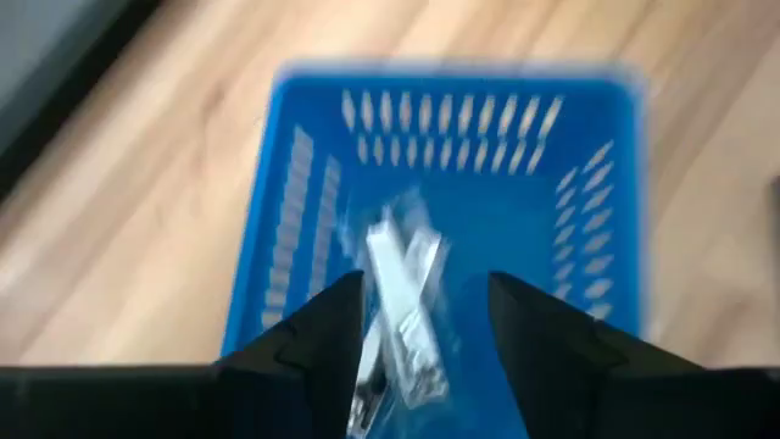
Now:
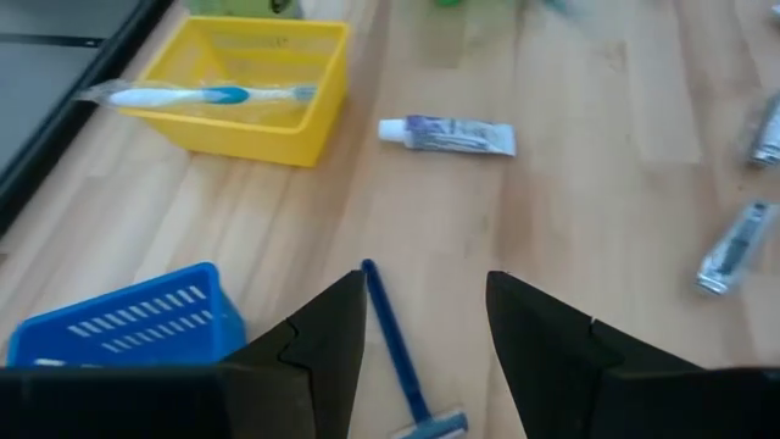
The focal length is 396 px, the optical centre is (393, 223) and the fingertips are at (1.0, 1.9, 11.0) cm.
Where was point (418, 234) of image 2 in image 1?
out of view
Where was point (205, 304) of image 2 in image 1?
[535, 141]
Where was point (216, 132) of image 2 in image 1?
out of view
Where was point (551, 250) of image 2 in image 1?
out of view
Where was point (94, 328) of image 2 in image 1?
[368, 115]
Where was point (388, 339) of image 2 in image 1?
out of view
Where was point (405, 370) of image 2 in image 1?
out of view
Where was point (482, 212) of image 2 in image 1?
out of view
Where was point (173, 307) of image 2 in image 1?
[491, 124]
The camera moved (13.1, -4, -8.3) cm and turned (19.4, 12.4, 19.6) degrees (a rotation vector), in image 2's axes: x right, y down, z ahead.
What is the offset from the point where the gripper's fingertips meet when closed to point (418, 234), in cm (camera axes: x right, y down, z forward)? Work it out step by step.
Same point in image 1: out of view, so can't triangulate
Depth by eye ≈ 27.1 cm
Right of the camera = (x - centre x) · depth / focal length = (418 - 393) · 27.1 / 396 = 1.7 cm
Down from the camera = (y - centre y) · depth / focal length = (234 - 223) · 27.1 / 396 = 0.8 cm
From the fingertips = (right, down, depth) - fingertips = (1.7, 0.8, 27.1) - (1.0, 1.9, 11.0) = (0.7, -1.1, 16.1) cm
Between the fingers? no
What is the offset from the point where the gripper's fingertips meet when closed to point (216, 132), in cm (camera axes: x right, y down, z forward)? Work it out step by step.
Same point in image 1: out of view, so can't triangulate
Depth by eye ≈ 28.6 cm
Right of the camera = (x - centre x) · depth / focal length = (216 - 393) · 28.6 / 396 = -12.8 cm
Down from the camera = (y - centre y) · depth / focal length = (132 - 223) · 28.6 / 396 = -6.6 cm
From the fingertips = (right, down, depth) - fingertips = (-12.8, -6.6, 28.6) - (1.0, 1.9, 11.0) = (-13.8, -8.5, 17.6) cm
Between the fingers? no
